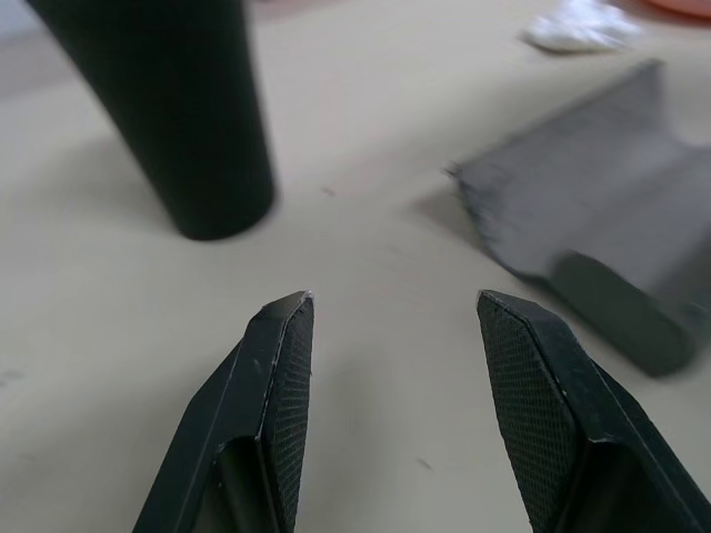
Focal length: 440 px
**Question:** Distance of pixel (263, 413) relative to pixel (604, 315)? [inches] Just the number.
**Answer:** 5.5

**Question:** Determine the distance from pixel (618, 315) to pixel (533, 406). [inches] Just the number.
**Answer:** 4.1

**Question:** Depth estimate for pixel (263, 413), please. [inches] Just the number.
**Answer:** 2.5

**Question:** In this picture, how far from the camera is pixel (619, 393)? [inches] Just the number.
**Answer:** 2.5

